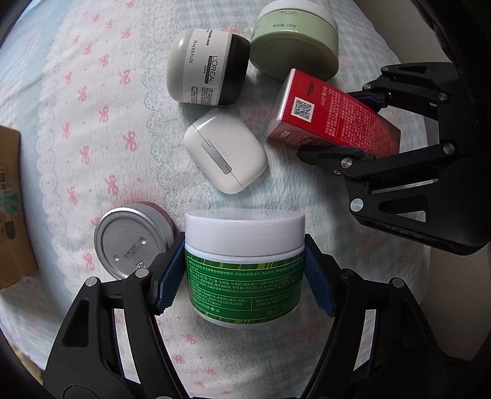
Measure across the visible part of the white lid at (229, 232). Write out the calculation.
Real span: about 6.0 cm
Opposite edges: (185, 232), (304, 232)
Span in pixels = 304 - 185 = 119 px
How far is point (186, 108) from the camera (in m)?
0.124
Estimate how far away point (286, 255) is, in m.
0.082
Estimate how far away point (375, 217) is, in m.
0.070
